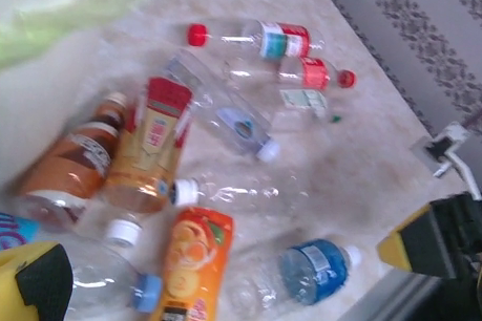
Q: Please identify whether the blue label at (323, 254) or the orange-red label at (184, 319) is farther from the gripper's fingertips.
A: the blue label
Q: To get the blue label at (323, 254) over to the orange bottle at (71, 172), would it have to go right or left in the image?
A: left
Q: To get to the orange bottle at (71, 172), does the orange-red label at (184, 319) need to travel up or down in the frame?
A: up
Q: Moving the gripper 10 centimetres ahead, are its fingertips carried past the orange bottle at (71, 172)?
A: no
